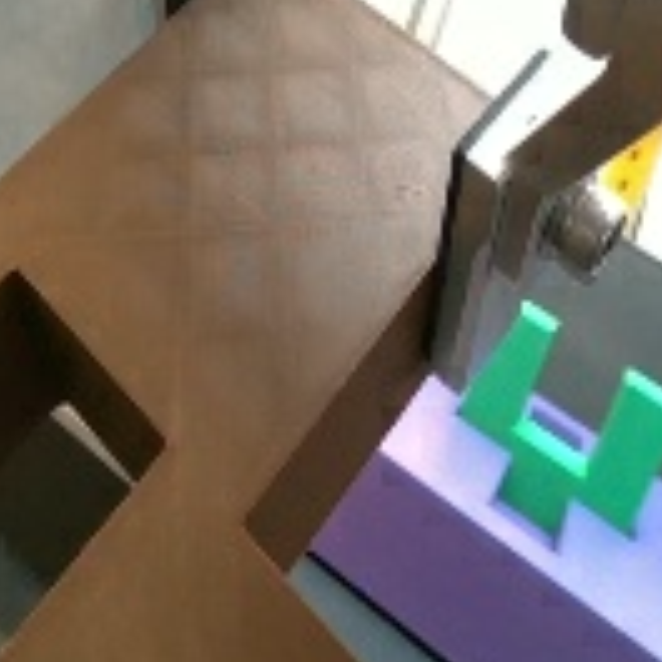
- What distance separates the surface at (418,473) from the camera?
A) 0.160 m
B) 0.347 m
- B)
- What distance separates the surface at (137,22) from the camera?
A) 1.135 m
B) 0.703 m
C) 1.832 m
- B)
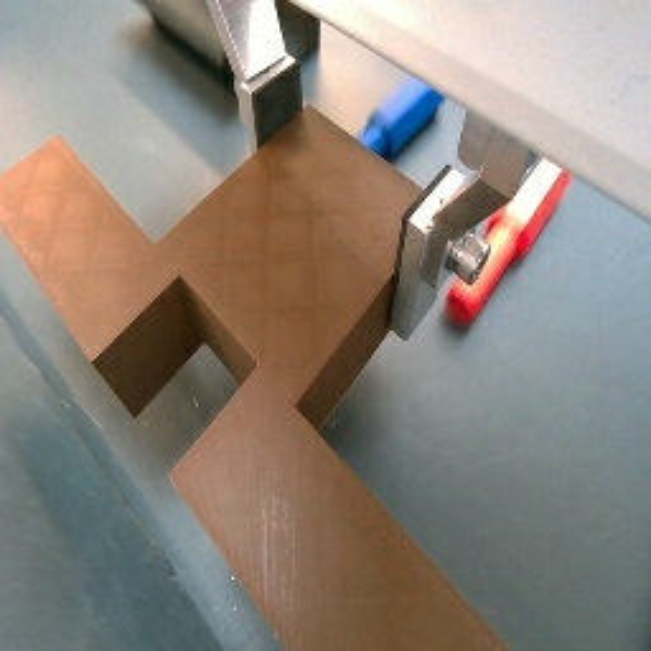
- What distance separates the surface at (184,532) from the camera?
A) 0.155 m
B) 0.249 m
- A)
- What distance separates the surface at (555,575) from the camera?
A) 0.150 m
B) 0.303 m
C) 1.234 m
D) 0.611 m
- A)
